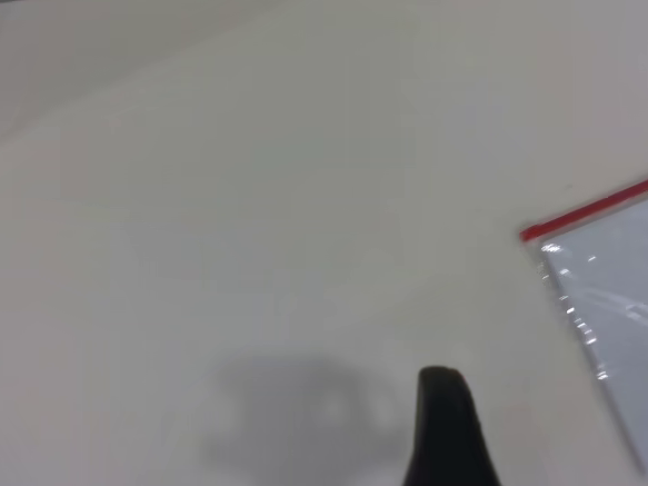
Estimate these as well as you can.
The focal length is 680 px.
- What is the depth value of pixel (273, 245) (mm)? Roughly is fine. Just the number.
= 628
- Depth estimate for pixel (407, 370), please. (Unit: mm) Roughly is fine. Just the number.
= 600
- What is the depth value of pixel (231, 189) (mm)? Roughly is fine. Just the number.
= 640
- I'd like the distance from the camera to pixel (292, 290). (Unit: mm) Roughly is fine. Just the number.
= 618
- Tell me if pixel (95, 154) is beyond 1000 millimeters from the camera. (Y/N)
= N
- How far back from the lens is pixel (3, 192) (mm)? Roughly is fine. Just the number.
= 646
